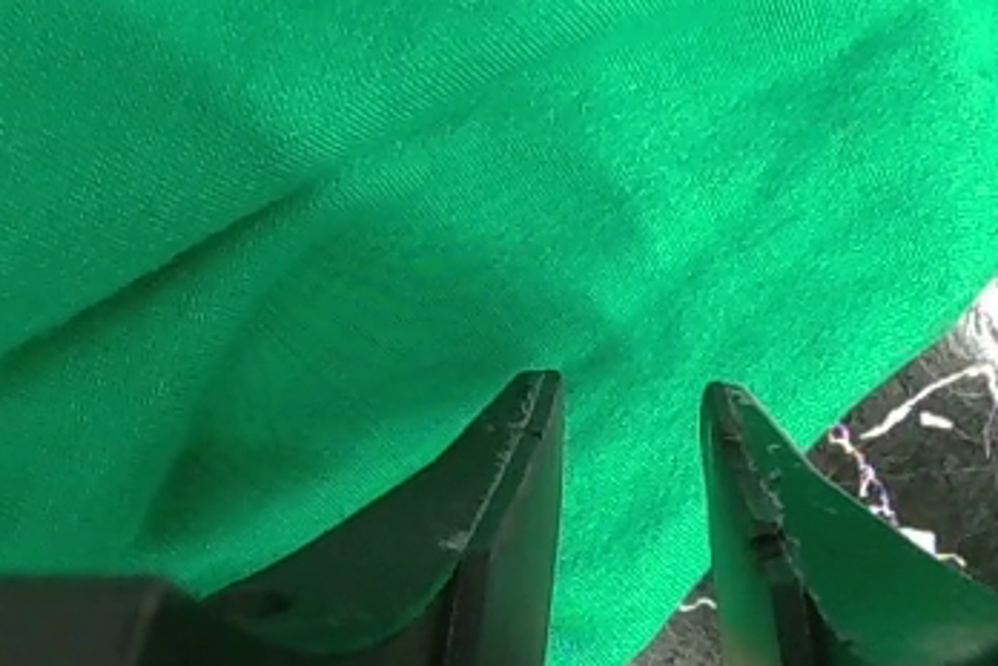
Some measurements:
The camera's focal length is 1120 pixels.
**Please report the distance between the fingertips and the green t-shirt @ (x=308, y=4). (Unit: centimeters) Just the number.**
6.6

